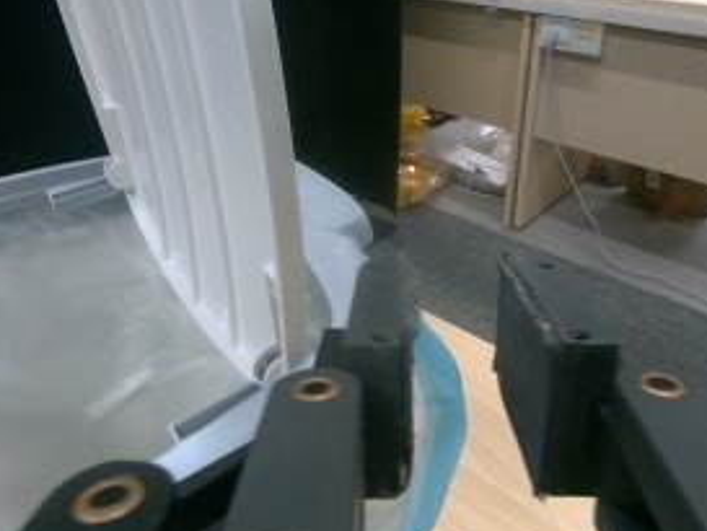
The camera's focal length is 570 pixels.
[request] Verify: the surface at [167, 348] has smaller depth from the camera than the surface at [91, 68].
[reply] no
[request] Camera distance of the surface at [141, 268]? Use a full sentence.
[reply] The distance from the camera to the surface at [141, 268] is 27.8 centimeters.
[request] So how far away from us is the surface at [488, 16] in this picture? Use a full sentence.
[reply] The depth of the surface at [488, 16] is 149.9 centimeters.
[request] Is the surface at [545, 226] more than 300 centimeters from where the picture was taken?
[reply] no
